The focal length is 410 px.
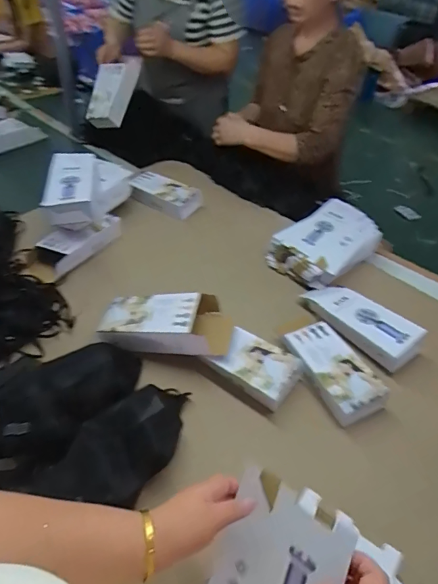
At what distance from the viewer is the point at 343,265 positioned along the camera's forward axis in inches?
36.40

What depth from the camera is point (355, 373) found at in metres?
0.728

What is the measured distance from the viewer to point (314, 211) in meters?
1.021

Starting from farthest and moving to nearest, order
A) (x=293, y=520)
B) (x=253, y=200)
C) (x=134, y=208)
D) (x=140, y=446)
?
(x=253, y=200) > (x=134, y=208) > (x=140, y=446) > (x=293, y=520)

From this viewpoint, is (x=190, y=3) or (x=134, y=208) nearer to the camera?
(x=134, y=208)

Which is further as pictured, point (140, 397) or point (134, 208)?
point (134, 208)

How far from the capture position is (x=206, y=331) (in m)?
0.810

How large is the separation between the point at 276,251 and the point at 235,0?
81.2cm

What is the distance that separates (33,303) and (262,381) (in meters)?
0.467

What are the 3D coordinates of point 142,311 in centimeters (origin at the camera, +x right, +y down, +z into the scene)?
(-14.5, 3.8, 77.7)

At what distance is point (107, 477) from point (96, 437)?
2.55 inches

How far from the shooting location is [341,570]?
0.393 meters

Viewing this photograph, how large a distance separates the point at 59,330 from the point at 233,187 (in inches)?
25.34

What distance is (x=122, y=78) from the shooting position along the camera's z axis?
3.735 feet

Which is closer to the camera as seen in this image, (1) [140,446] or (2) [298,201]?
(1) [140,446]

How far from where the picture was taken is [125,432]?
63.1 cm

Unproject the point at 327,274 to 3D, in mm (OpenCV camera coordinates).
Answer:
(237, -39, 899)

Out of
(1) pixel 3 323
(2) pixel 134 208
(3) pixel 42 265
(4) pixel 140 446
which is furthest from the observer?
(2) pixel 134 208

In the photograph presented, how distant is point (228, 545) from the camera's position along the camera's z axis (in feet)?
1.566

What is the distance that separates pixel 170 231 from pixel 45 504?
0.750 m

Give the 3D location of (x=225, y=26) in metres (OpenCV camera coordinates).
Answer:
(0.020, -0.811, 1.257)

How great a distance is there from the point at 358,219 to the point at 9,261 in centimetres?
81.1

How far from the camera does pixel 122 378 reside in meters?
0.664
